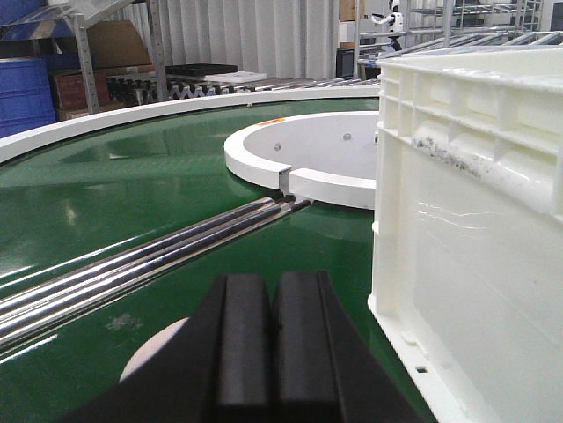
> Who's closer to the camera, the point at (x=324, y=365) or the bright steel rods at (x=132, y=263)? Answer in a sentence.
Between the point at (x=324, y=365) and the bright steel rods at (x=132, y=263), the one closer to the camera is the point at (x=324, y=365).
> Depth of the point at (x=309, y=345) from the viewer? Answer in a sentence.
The camera sees the point at (x=309, y=345) at a depth of 0.087 m.
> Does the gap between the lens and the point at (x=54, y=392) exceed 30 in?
Nope
